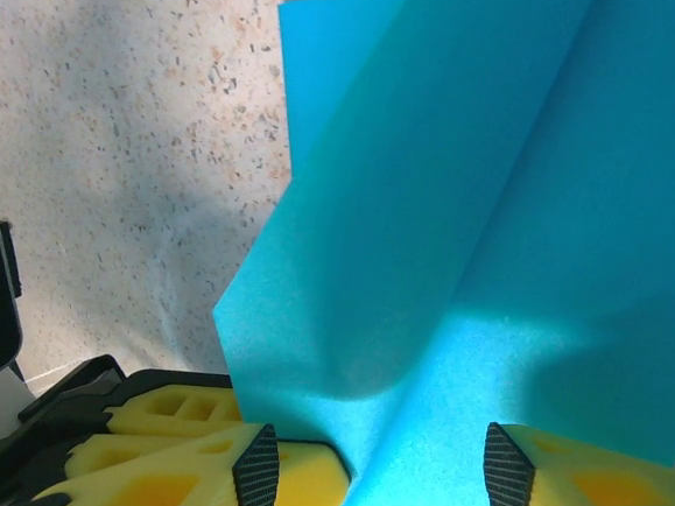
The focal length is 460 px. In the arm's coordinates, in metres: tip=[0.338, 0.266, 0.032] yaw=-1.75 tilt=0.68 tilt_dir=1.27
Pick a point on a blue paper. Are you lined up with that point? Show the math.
Blue paper: pixel (392, 321)
Where the gripper would land if lowered straight down: (437, 395)
Gap right in the picture: about -0.007 m
Gap up in the picture: about 0.021 m
Picture right, in the arm's axes = (cos(yaw), sin(yaw)) = (cos(-1.75), sin(-1.75)) = (-0.178, -0.984)
Picture up, in the arm's axes = (-sin(yaw), cos(yaw)) = (0.984, -0.178)
Move = gap right * picture right + gap up * picture up = -0.007 * (-0.178, -0.984) + 0.021 * (0.984, -0.178) = (0.022, 0.003) m
Goal = tip + move = (0.338, 0.266) + (0.022, 0.003) = (0.360, 0.269) m
Distance to move = sqrt(0.022^2 + 0.003^2) = 0.022 m
Lined up (within 0.02 m)? 0.022 >= 0.02, so no
